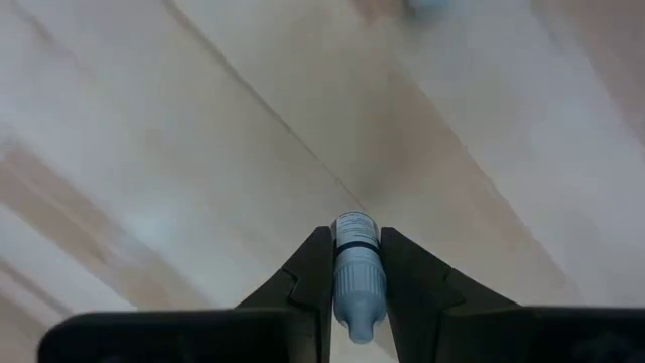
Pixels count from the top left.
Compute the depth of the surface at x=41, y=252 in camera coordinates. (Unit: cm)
From the lens, the surface at x=41, y=252 is about 16.9 cm away.
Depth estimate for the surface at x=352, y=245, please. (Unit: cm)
Measured from the camera, the surface at x=352, y=245 is 9.5 cm away.
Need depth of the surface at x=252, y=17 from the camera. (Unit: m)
The range from the camera to the surface at x=252, y=17 is 0.111 m.
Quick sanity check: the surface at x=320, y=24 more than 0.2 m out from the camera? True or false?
false
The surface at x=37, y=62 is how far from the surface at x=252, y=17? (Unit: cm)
Taking depth into account, the surface at x=252, y=17 and the surface at x=37, y=62 are 8.9 cm apart.
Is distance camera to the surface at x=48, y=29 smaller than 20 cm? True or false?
true
